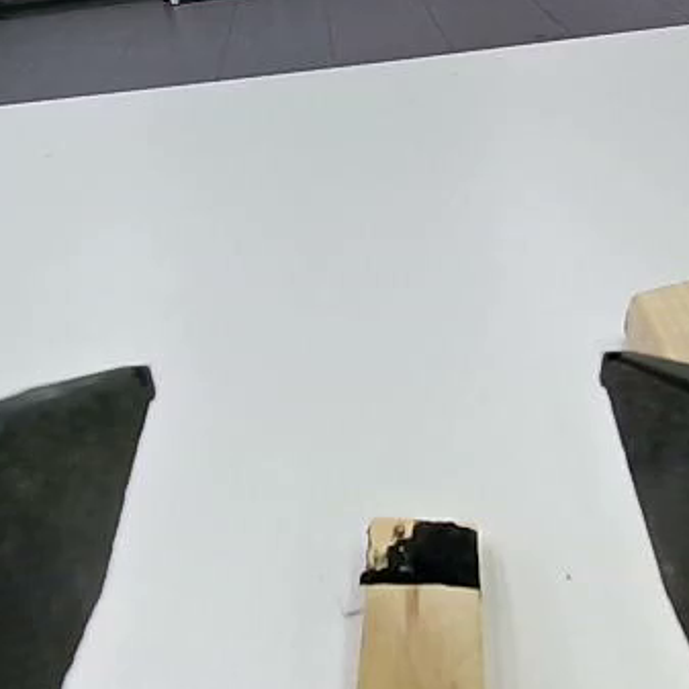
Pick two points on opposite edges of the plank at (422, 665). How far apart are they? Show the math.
Physical size ≈ 2.8 cm
Opposite edges: (360, 665), (481, 665)
Apparent size = 481 - 360 = 121 px
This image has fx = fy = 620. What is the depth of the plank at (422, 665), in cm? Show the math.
Distance = focal length * physical size / apparent size = 620 * 2.8 / 121 = 14.3 cm
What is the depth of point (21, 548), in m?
0.065
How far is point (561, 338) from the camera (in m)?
0.236
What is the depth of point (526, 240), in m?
0.285
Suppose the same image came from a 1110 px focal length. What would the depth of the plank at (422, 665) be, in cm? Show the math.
Distance = focal length * physical size / apparent size = 1110 * 2.8 / 121 = 25.7 cm
